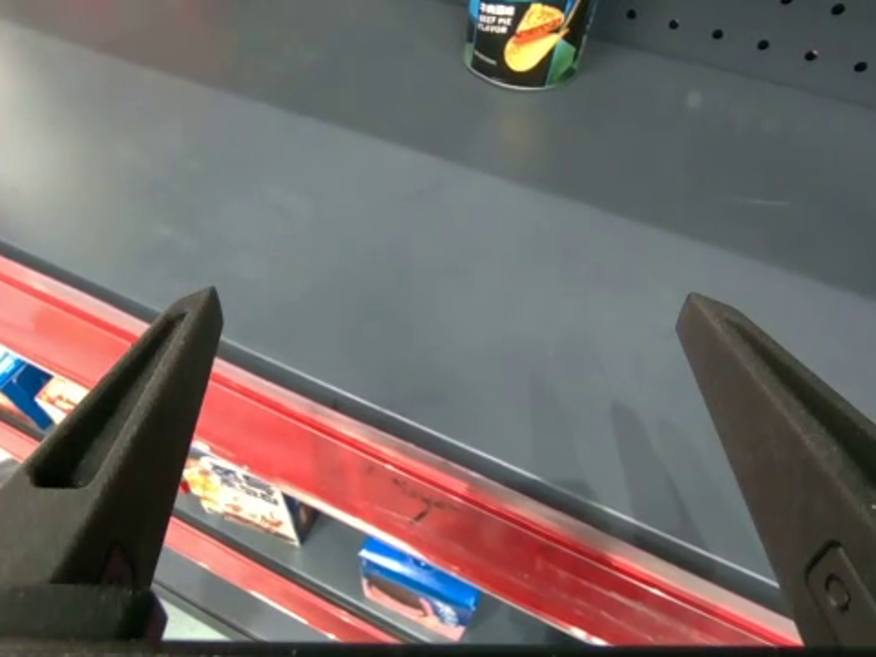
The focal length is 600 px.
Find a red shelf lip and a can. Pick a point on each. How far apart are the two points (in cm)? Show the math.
Red shelf lip: pixel (570, 573), depth: about 19.7 cm
Can: pixel (526, 35), depth: about 33.9 cm
Gap across the image: about 24.9 cm
Depth gap = 33.9 - 19.7 = 14.2 cm
Straight-line distance = sqrt(gap across the image^2 + depth gap^2) = sqrt(24.9^2 + 14.2^2) = 28.7 cm
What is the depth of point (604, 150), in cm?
32.2
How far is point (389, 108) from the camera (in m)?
0.34
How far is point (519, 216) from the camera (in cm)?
28.5
